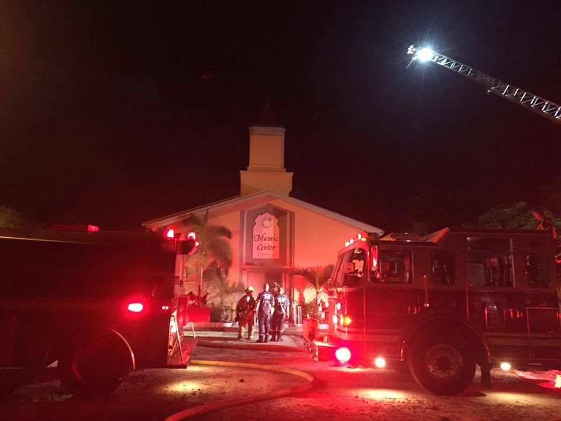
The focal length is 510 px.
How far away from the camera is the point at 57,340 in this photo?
23.0 feet

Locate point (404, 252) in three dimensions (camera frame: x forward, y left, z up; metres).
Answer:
(7.98, -1.95, -0.66)

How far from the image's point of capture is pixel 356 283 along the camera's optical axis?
7.92 metres

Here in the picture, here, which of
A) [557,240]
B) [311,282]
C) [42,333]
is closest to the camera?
[42,333]

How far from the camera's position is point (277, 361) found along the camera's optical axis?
35.0ft

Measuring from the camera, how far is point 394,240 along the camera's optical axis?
26.4 ft

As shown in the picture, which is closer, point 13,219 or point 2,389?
point 2,389

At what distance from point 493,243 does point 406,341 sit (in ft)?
6.83

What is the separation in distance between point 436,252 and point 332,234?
1371 cm

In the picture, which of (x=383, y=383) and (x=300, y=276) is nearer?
(x=383, y=383)

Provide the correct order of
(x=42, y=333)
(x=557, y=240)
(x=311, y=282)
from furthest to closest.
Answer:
(x=311, y=282) > (x=557, y=240) > (x=42, y=333)

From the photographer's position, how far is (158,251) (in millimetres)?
7453

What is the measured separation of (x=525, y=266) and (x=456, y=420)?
286 centimetres

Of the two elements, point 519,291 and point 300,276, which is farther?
point 300,276

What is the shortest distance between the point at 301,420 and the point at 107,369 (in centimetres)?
287

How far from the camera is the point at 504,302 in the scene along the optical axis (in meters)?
7.83

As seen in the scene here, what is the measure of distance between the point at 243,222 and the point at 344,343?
14.1 m

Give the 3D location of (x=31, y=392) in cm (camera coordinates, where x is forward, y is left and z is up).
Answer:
(755, 370, -270)

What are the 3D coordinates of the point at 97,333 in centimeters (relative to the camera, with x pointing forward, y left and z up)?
(709, 256, -172)

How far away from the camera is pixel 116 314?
23.5 ft

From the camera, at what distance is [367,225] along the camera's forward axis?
70.6 ft

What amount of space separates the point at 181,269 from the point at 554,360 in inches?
236

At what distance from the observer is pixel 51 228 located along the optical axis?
808 centimetres
